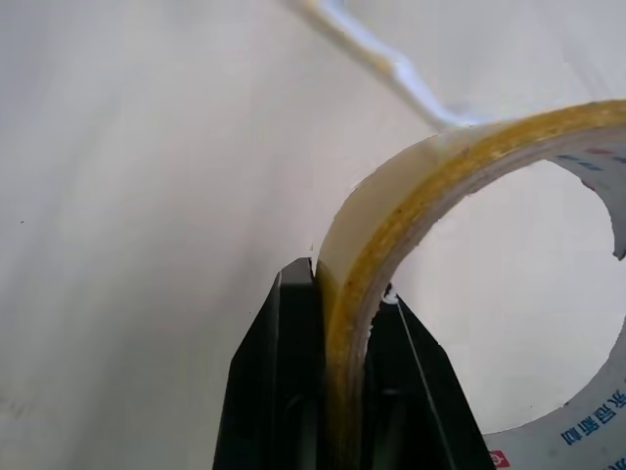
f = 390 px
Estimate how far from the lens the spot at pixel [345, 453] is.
Estimated at 6.2 centimetres.
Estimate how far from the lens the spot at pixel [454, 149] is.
Estimated at 6.0 centimetres.
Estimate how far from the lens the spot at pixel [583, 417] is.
Estimated at 10.4 centimetres.
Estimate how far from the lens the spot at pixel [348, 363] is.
Estimated at 6.1 centimetres.
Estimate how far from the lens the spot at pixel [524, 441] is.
Estimated at 10.6 centimetres.
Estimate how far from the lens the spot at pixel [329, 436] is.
Estimated at 6.1 centimetres.
